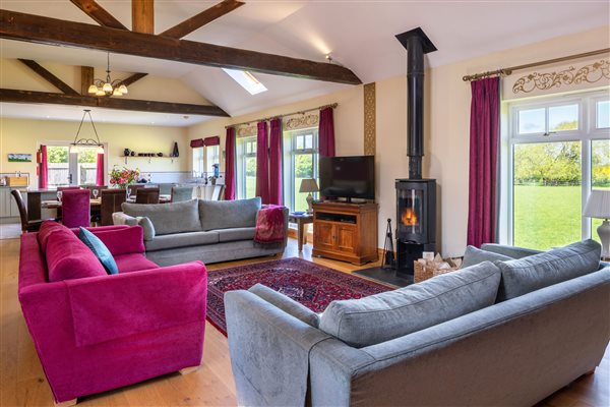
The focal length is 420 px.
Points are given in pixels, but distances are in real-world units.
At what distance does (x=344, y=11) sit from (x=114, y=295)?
4.12m

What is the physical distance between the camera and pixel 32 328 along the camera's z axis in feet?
6.95

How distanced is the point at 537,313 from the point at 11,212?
11452 millimetres

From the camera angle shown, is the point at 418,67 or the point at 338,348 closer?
the point at 338,348

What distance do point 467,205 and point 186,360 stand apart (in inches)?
143

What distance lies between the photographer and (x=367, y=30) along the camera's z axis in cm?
509

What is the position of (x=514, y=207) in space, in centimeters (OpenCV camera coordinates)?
(235, 4, 465)

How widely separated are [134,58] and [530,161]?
23.2 ft

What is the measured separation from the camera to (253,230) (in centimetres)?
595

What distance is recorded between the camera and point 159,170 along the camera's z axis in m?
12.4

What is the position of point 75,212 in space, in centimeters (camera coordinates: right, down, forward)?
(-337, 13, 611)

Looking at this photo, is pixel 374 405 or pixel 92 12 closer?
pixel 374 405

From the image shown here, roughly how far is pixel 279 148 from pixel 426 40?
383cm

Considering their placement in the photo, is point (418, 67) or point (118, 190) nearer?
point (418, 67)

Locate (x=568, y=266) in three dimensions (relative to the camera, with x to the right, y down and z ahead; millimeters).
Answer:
(1415, 335, 2229)

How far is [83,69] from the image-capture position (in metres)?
8.50

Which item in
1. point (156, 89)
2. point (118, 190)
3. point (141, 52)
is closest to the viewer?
point (141, 52)

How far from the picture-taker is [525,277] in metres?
1.96

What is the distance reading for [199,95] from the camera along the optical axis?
991 centimetres

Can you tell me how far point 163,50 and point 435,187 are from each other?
3.52m

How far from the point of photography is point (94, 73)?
8.68 meters

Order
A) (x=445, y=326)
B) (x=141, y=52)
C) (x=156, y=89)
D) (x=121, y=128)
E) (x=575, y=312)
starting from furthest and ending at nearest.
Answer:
1. (x=121, y=128)
2. (x=156, y=89)
3. (x=141, y=52)
4. (x=575, y=312)
5. (x=445, y=326)

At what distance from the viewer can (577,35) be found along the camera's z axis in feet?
12.7
